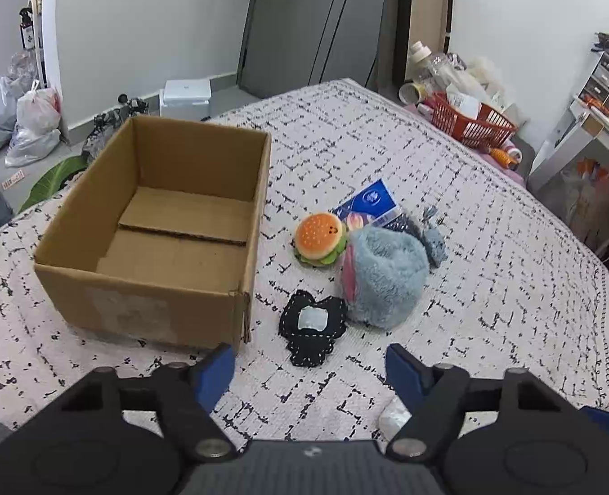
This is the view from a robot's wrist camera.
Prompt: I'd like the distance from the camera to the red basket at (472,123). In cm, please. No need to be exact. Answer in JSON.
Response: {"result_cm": 60}

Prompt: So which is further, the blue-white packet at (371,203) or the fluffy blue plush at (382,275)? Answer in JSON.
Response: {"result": "blue-white packet"}

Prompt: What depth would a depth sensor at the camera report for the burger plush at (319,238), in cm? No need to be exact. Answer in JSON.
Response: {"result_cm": 33}

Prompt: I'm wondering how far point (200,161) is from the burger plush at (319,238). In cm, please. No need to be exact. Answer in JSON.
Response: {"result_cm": 15}

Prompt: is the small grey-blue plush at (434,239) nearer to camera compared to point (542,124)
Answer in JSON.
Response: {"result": true}

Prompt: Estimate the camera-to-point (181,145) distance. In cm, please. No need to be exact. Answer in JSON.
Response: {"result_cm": 33}

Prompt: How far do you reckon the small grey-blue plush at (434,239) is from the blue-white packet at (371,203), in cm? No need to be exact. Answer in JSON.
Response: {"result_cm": 8}

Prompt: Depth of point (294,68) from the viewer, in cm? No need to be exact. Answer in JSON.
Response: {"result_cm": 136}

